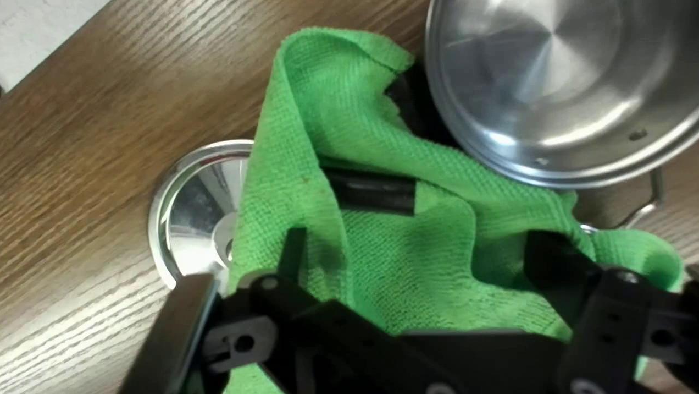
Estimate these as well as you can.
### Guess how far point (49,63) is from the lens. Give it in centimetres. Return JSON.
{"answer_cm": 16.7}

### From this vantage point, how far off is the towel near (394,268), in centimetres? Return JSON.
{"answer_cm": 16.1}

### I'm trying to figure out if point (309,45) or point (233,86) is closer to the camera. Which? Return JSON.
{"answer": "point (309,45)"}

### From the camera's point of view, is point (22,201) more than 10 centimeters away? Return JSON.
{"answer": true}

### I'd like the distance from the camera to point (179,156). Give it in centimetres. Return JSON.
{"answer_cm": 17.7}

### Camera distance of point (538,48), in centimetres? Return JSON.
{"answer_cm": 14.3}

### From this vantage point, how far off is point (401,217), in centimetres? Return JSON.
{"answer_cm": 16.0}

